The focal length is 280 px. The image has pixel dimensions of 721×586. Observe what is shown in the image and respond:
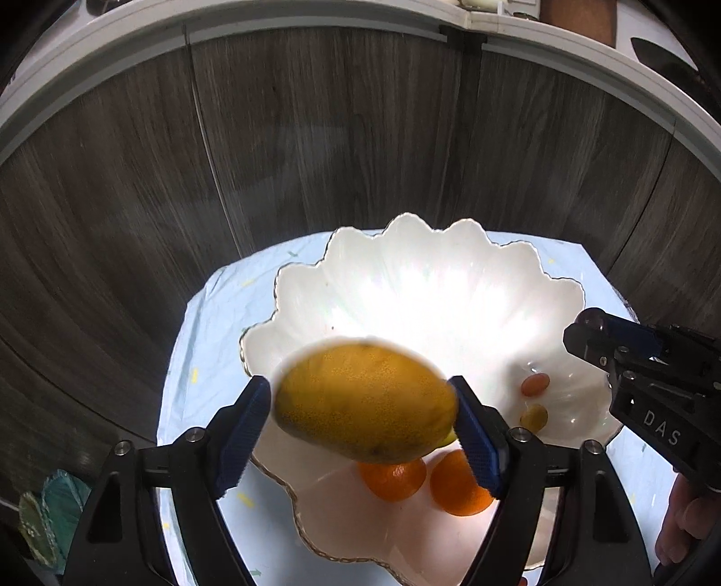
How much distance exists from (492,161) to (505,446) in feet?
1.678

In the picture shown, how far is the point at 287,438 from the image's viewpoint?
0.145 m

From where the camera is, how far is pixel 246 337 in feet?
0.519

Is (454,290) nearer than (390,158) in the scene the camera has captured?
Yes

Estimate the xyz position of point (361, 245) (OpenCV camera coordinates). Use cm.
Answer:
(0.3, -5.2, 23.3)

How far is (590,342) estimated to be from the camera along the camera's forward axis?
0.114 metres

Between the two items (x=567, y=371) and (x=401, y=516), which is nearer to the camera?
(x=401, y=516)

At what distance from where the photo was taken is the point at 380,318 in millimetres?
242

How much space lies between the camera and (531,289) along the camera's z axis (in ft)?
0.735

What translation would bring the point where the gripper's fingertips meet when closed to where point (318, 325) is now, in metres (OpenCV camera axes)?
(-0.030, -0.020, 0.086)

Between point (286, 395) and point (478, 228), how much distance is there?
0.226 metres

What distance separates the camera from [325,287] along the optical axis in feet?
0.723

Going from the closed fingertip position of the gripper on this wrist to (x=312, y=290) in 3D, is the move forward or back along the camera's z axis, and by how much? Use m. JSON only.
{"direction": "forward", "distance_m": 0.081}

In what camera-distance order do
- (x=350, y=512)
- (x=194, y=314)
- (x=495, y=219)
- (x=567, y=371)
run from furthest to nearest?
(x=495, y=219)
(x=194, y=314)
(x=567, y=371)
(x=350, y=512)

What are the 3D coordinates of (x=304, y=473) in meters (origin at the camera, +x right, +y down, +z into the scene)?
(-0.030, 0.094, 0.135)

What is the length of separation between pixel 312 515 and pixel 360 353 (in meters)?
0.093

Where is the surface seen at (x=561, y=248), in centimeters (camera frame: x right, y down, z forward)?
(30.1, -8.6, 32.3)

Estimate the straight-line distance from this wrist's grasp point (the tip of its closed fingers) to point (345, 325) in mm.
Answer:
102

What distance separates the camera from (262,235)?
35.8cm

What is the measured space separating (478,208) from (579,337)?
454 mm

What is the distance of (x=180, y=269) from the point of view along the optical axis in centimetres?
30.1

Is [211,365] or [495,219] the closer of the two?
[211,365]

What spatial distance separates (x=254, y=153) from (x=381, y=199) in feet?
0.819

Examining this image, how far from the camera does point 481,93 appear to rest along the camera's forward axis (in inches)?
13.58

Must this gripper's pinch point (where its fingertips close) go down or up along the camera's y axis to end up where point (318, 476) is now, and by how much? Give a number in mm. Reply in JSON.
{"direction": "down", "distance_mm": 65}

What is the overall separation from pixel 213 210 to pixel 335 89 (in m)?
0.214

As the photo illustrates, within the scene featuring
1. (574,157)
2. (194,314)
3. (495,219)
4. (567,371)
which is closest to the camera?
(567,371)
